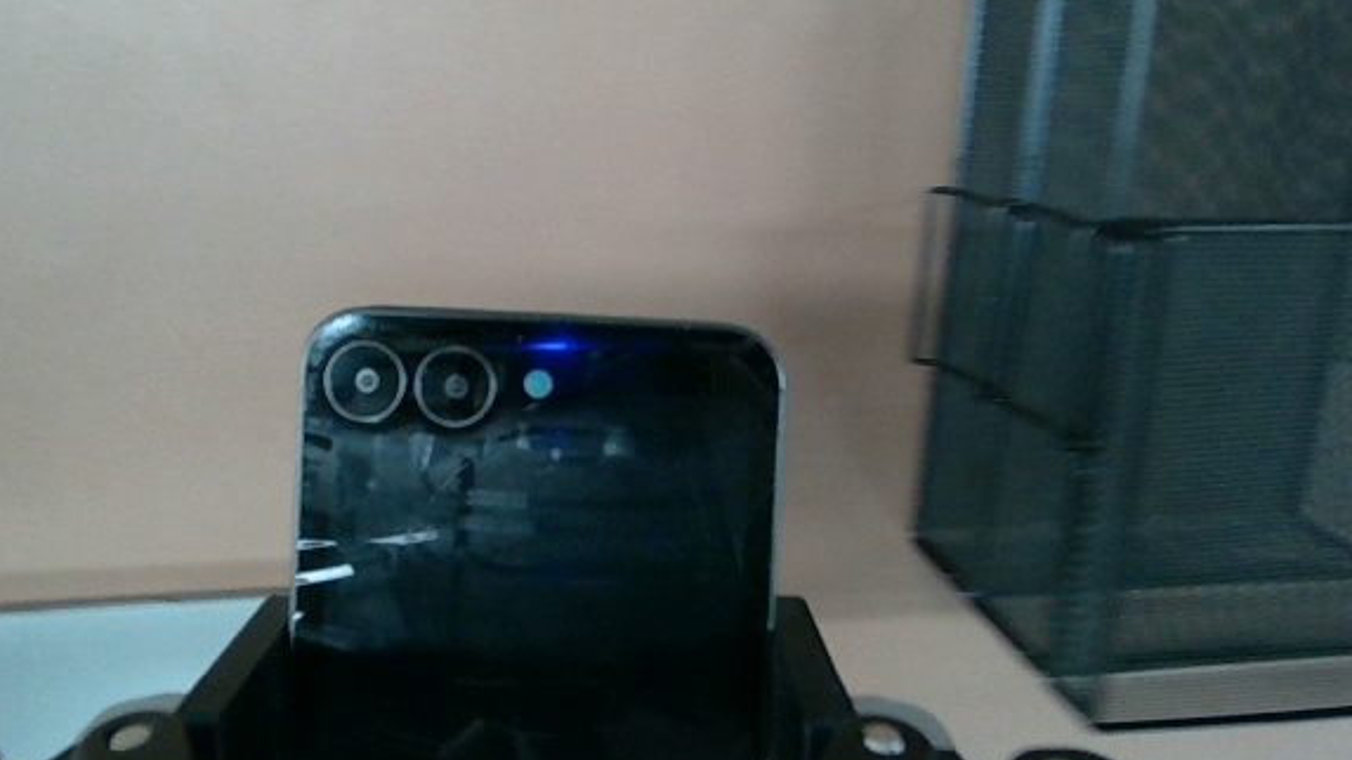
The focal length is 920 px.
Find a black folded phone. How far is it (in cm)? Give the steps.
Location: (532, 581)
Edge pixels: (295, 579), (773, 596)
Apparent size = sqrt((773 - 295)^2 + (596 - 579)^2) = 478 px
True size ≈ 7.4 cm
Depth = focal length * true size / apparent size = 920 * 7.4 / 478 = 14.2 cm
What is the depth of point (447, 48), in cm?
41.1
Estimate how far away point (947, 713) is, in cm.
52.6
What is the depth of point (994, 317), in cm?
41.2
